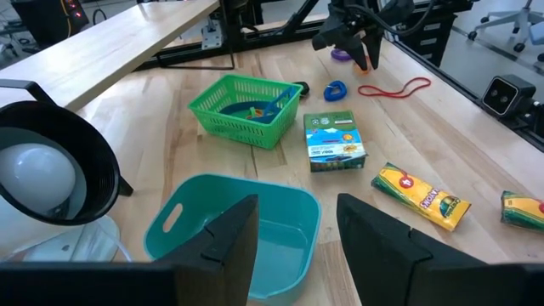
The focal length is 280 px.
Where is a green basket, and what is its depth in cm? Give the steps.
Location: (236, 88)
Edges: (199, 95), (293, 119)
Size in pixels = sqrt((293 - 199)^2 + (119 - 95)^2) = 97 px
True size ≈ 15.7 cm
Depth = focal length * true size / size in pixels = 280 * 15.7 / 97 = 45.3 cm
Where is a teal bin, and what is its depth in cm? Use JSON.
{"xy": [208, 192], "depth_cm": 30.7}
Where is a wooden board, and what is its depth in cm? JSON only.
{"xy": [78, 67], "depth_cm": 35.9}
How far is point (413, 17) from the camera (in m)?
0.722
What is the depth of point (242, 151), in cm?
41.7
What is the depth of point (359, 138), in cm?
36.3
